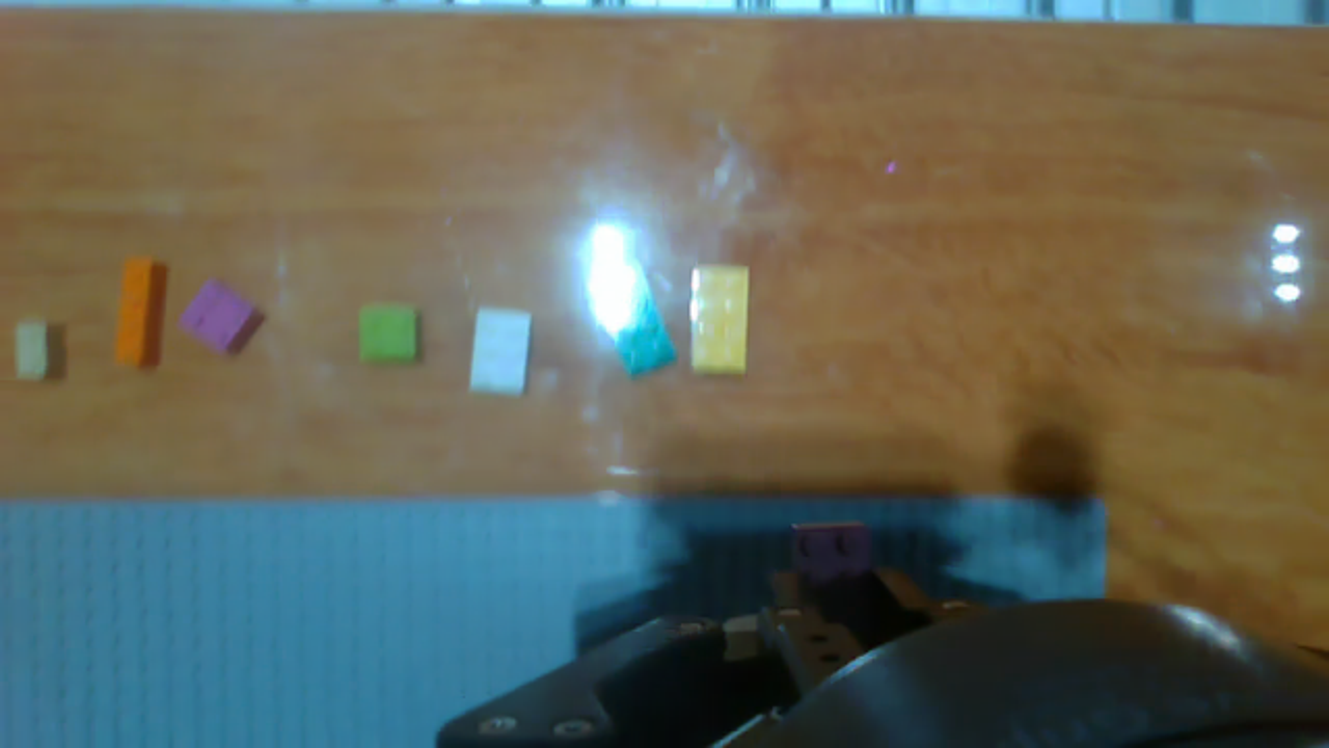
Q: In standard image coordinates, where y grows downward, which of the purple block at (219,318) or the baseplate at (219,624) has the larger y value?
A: The baseplate.
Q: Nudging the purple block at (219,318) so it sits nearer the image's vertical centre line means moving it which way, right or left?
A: Right.
